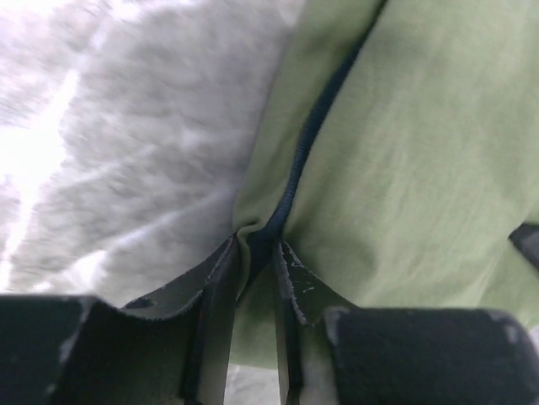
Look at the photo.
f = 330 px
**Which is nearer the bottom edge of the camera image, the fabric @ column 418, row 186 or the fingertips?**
the fingertips

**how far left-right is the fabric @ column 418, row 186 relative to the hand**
right by 8.2 centimetres

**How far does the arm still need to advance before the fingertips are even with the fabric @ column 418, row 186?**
around 3.4 centimetres

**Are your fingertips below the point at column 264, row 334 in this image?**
no

